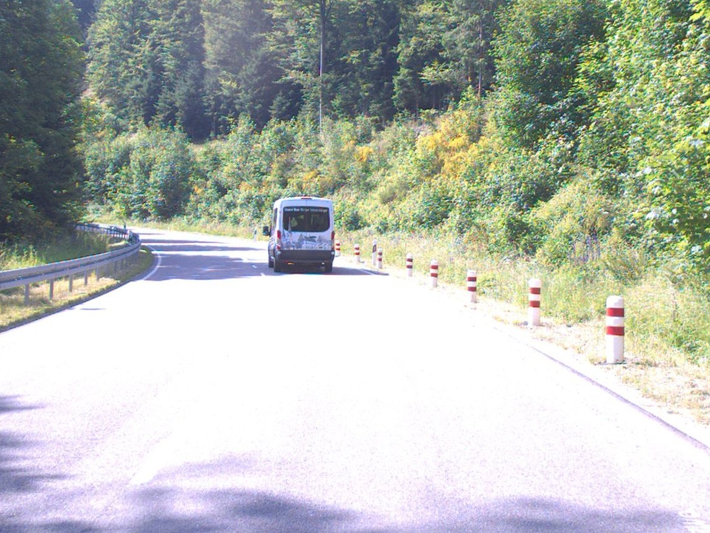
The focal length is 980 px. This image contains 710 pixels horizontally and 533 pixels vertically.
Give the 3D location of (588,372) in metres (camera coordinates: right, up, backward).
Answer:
(2.58, -1.11, -10.78)

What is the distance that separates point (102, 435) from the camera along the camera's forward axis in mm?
7569

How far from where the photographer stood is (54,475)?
6300 mm

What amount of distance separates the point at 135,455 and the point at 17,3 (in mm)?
38770

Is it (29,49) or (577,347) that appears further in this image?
(29,49)

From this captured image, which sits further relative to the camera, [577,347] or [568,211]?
[568,211]

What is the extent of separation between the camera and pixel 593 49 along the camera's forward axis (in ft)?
119

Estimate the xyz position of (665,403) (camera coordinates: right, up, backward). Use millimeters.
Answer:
(2756, -1152, -8652)

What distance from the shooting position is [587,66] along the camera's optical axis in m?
36.3

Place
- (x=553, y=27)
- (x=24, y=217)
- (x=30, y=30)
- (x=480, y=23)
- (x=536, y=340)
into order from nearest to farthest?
(x=536, y=340)
(x=553, y=27)
(x=30, y=30)
(x=24, y=217)
(x=480, y=23)

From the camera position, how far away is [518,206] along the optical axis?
33.8m

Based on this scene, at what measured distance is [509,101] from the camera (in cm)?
3971

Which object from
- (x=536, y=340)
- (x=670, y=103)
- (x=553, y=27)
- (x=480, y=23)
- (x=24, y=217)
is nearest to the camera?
(x=536, y=340)

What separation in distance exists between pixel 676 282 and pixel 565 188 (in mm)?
17946

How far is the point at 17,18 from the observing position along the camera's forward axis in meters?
40.8

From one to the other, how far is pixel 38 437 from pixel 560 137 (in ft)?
106

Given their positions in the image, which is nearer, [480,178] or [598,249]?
[598,249]

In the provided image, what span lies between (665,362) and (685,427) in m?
3.39

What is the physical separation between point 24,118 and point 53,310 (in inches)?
1191

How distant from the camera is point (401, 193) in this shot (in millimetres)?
68145

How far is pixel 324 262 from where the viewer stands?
32679 mm

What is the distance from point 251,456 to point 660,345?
8.94 metres

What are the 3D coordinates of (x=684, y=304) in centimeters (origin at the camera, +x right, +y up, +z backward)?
(474, -52, -1398)
